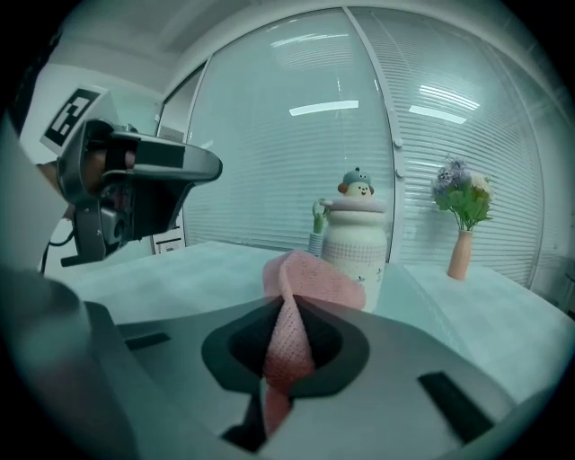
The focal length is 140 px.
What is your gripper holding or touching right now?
A pink cloth

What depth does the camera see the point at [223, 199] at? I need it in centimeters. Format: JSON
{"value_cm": 59.6}

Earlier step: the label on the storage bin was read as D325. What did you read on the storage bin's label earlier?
The storage bin's label read D325.

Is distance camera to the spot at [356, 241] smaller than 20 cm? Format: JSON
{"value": true}

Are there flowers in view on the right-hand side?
Yes, there is a bunch of flowers in a vase on the right.

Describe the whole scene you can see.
A gripper is in the foreground with pink fabric at its jaws, above a pale tabletop. Behind it stand a light-coloured jar with a cartoon figure on top, a small green plant and a vase of flowers. Glass panels with blinds line the background, and another gripper-like device with a black-and-white marker is on the left.

